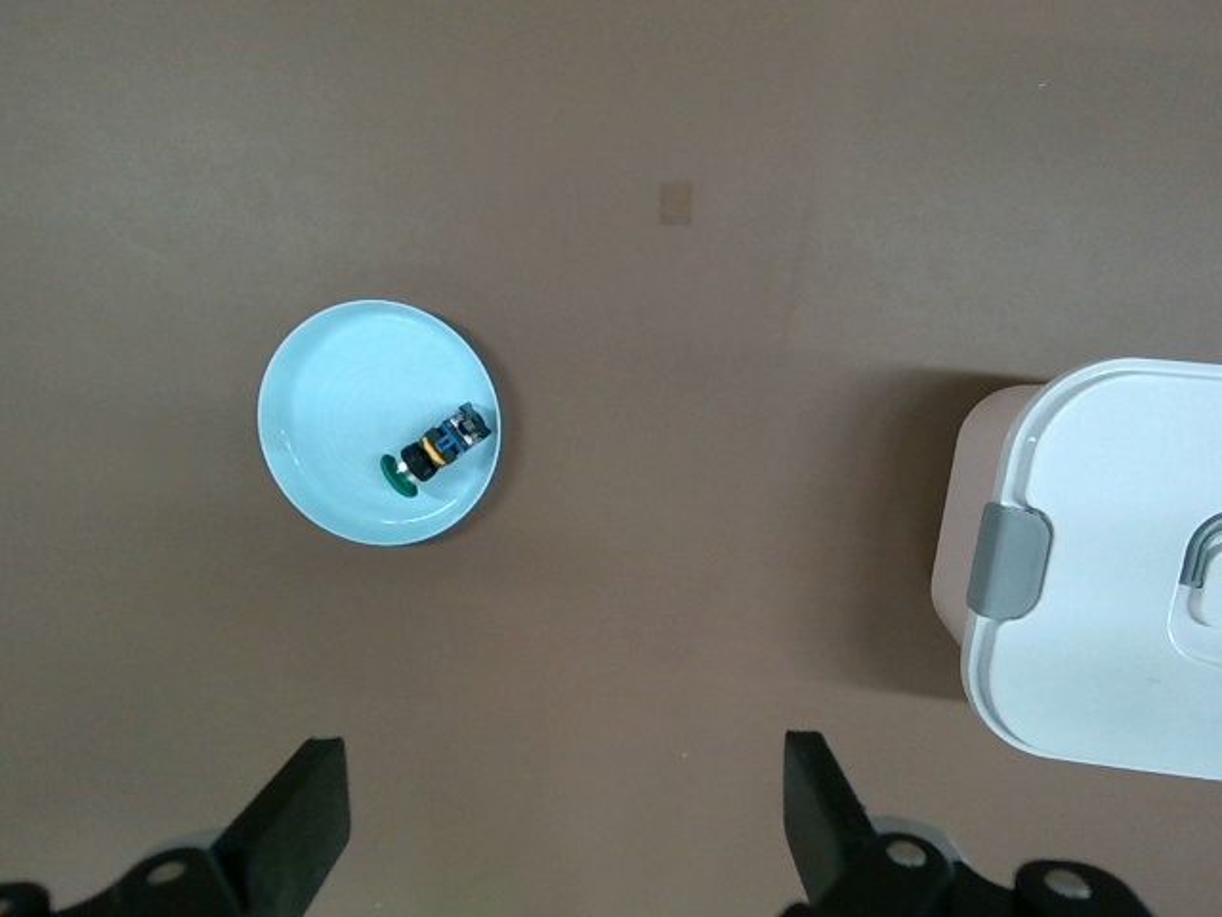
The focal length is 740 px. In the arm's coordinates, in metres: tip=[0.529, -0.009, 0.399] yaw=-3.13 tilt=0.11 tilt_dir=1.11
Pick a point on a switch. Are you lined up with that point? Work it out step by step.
Switch: at (434, 451)
Spot straight below the gripper: (631, 447)
Gap right in the image ≈ -0.141 m
Gap up in the image ≈ 0.005 m
Image right, in the arm's axes = (cos(yaw), sin(yaw)) = (cos(-3.13), sin(-3.13)) = (-1.000, -0.012)
Image up, in the arm's axes = (-sin(yaw), cos(yaw)) = (0.012, -1.000)
Move = gap right × image right + gap up × image up = -0.141 × (-1.000, -0.012) + 0.005 × (0.012, -1.000) = (0.141, -0.003) m
Target = tip + move = (0.529, -0.009) + (0.141, -0.003) = (0.670, -0.012) m
Distance to move = √(0.141² + (-0.003)²) = 0.141 m
Lined up (within 0.02 m)? 0.141 ≥ 0.02, so no
